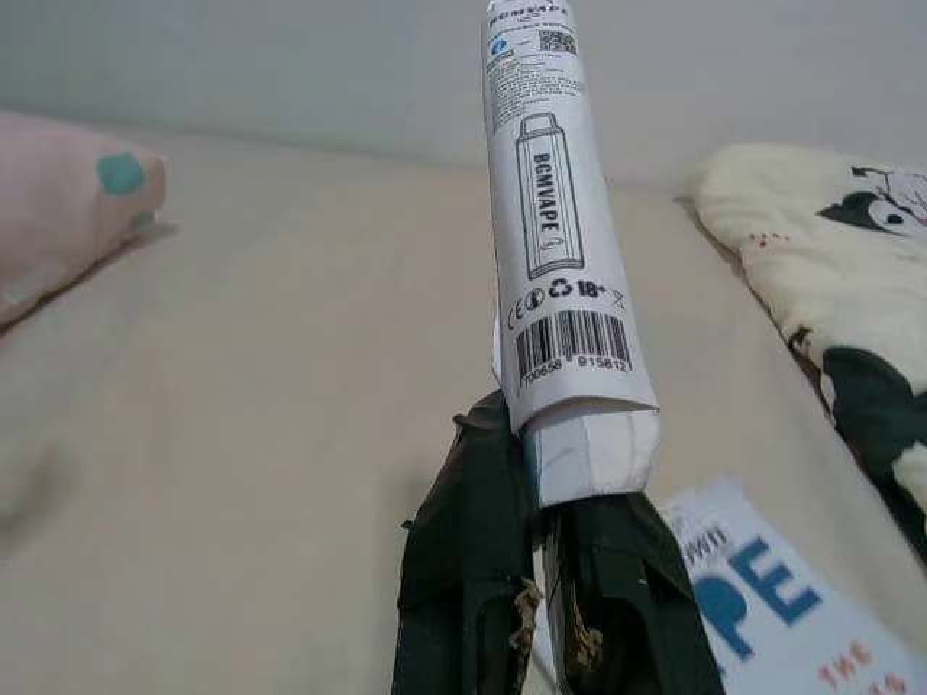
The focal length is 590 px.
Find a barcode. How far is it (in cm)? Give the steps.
Location: (565, 333)
Opposite edges: (516, 347), (625, 336)
Apparent size = √((625 − 516)² + (347 − 336)²) = 110 px
True size ≈ 1.6 cm
Depth = focal length × true size ÷ apparent size = 590 × 1.6 ÷ 110 = 8.6 cm
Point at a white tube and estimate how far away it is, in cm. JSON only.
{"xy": [581, 398], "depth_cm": 7.6}
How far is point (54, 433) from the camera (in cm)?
36.8
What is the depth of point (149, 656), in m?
0.27
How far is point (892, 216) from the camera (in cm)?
67.5
